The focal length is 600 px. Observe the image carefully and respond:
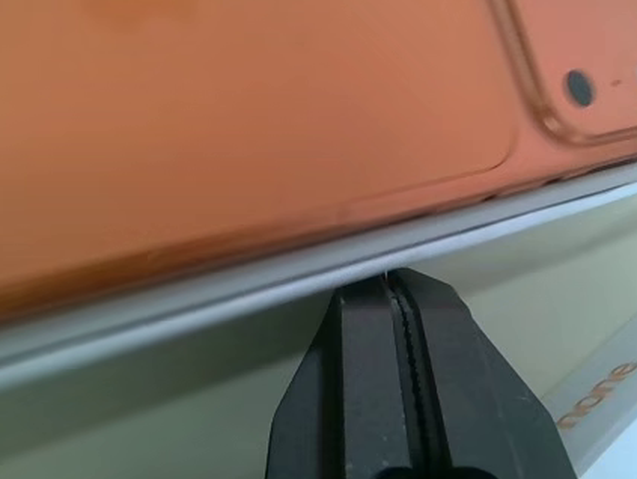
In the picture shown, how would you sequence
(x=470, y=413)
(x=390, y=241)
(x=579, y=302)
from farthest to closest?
(x=579, y=302)
(x=390, y=241)
(x=470, y=413)

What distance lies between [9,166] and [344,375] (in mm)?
45

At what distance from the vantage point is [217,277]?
0.251ft

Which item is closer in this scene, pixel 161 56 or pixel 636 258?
pixel 161 56

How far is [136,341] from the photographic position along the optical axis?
0.239ft

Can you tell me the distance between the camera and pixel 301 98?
0.079m

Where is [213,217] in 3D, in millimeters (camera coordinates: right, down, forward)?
(-13, -3, 72)

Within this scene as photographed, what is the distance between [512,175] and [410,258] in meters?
0.022

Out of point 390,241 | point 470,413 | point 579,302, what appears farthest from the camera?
point 579,302

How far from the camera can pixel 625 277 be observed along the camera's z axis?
0.128 metres

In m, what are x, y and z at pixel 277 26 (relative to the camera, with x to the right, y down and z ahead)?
(-0.005, -0.029, 0.081)

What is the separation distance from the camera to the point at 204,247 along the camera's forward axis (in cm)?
7.1

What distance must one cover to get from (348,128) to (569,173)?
0.045 meters

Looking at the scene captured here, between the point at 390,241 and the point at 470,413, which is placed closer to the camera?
the point at 470,413

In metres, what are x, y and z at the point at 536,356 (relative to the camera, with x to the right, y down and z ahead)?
(0.042, 0.022, 0.113)

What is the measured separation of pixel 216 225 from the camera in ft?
0.235

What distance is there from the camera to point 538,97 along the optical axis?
0.097m

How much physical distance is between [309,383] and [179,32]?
0.046m

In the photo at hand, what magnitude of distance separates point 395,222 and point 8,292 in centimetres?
5.0

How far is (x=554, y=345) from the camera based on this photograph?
115 millimetres

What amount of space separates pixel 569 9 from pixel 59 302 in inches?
3.80

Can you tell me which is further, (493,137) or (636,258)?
(636,258)

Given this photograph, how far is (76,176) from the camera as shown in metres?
0.069
